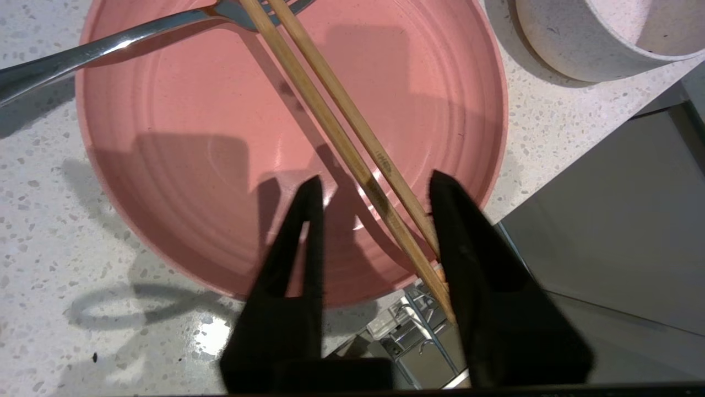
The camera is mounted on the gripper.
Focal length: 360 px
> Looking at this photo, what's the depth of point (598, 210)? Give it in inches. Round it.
19 inches
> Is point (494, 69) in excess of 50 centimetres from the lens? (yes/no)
No
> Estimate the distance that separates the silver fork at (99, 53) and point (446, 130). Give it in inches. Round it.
7 inches
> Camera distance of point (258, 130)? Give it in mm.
201 millimetres
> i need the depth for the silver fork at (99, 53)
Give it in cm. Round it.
17 centimetres
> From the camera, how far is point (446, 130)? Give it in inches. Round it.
8 inches
